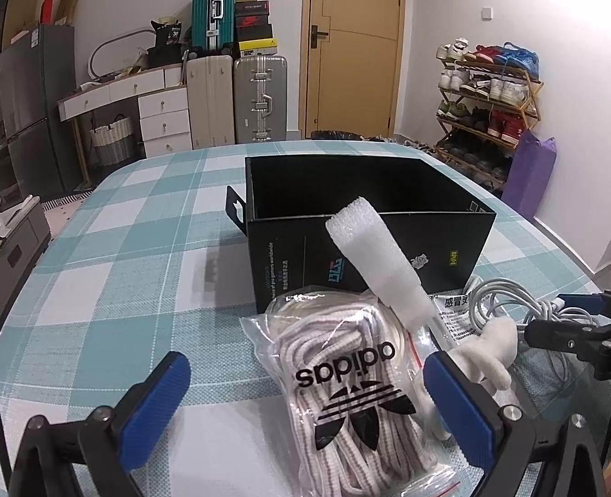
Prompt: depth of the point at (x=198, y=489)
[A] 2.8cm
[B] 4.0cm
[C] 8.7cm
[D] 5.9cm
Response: [C]

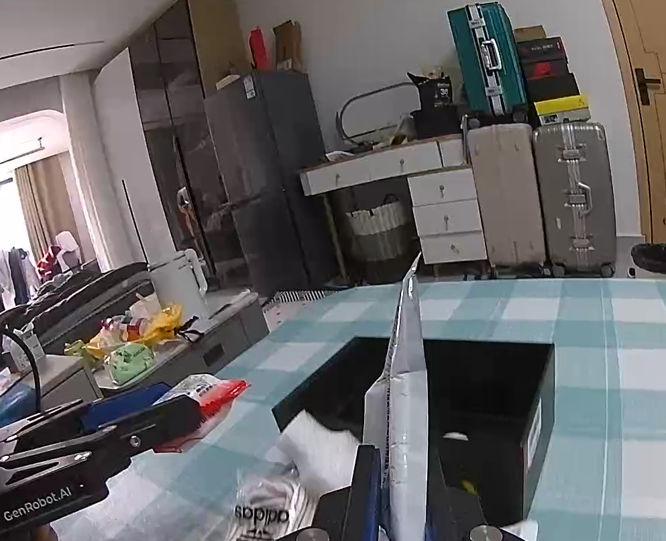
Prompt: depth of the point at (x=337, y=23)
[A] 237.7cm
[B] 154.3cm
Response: [A]

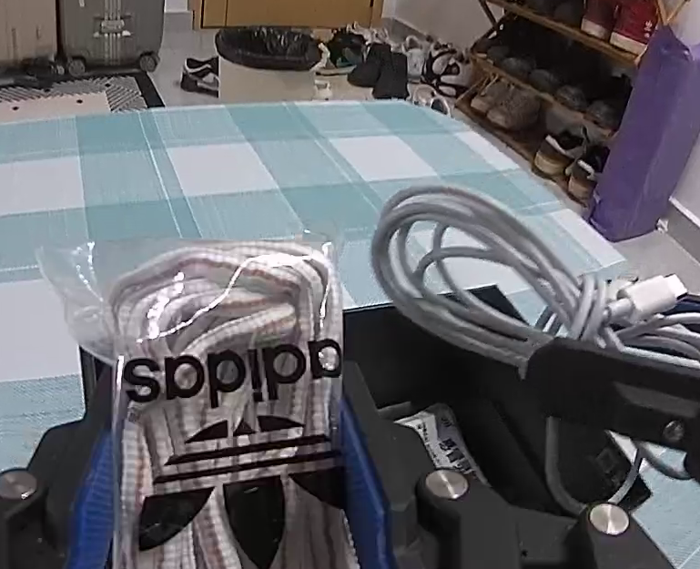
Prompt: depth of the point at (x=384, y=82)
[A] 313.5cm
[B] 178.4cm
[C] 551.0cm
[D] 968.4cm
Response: [B]

